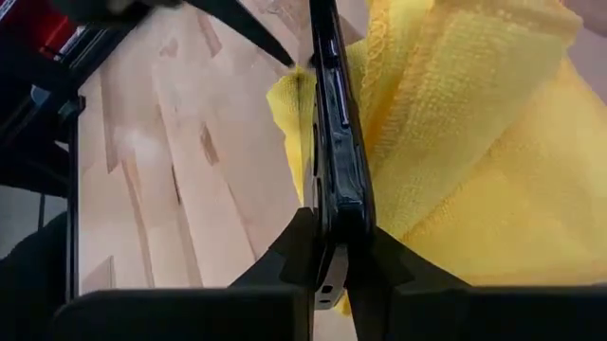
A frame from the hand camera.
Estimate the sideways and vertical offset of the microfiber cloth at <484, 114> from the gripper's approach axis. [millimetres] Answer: To center the microfiber cloth at <484, 114> on the tool axis, the gripper moves 64 mm to the right and 33 mm up.
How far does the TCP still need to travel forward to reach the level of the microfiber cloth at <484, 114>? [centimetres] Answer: 3.2 cm more.
